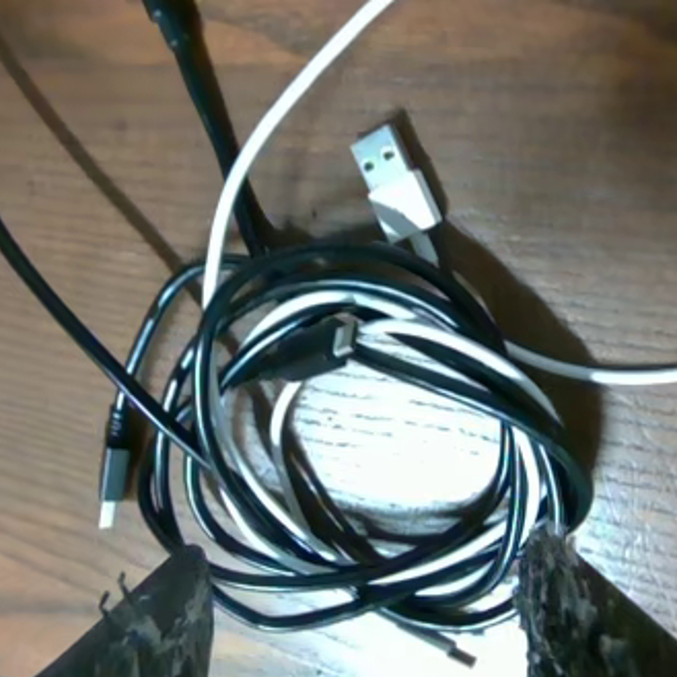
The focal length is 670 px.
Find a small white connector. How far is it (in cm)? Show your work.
Location: (408, 215)
Edges: (372, 132), (428, 258)
Size in pixels = sqrt((428 - 372)^2 + (258 - 132)^2) = 138 px
Real size ≈ 3.2 cm
Distance = focal length * real size / size in pixels = 670 * 3.2 / 138 = 15.5 cm
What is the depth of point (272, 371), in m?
0.17
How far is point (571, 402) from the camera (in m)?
0.16
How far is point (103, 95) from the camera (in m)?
0.18
